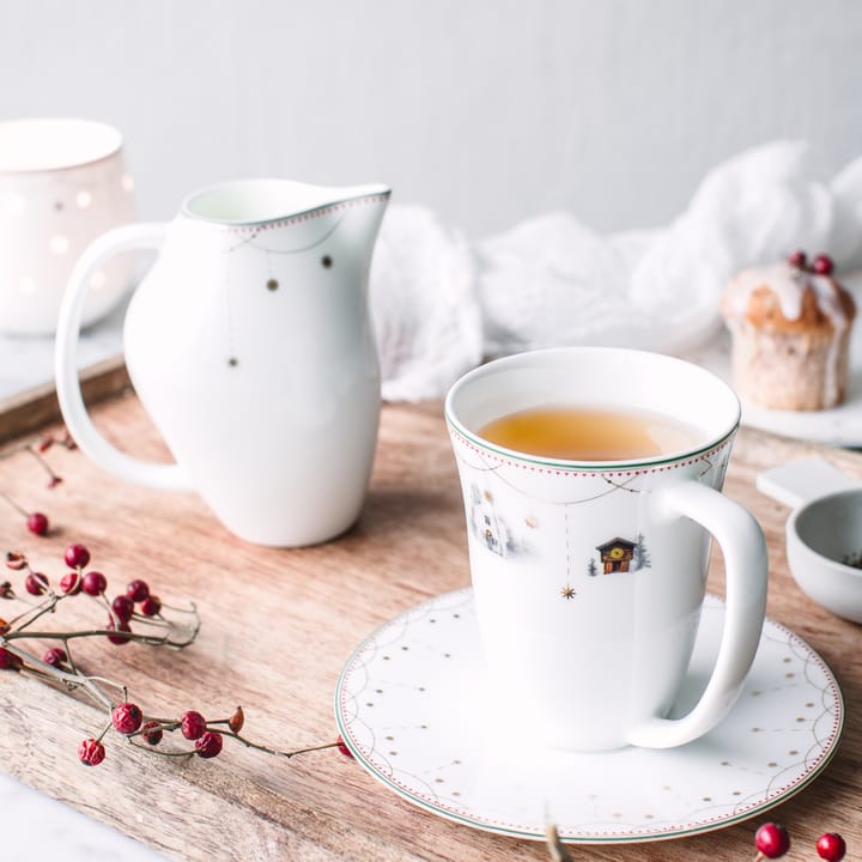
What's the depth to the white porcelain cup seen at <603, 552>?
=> roughly 0.588 meters
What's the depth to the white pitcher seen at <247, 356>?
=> roughly 0.736 meters
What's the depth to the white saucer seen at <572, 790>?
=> roughly 0.603 meters
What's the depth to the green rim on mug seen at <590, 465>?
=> roughly 0.572 meters
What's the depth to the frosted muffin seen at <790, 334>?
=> roughly 0.994 meters
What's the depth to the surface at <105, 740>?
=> roughly 0.641 meters
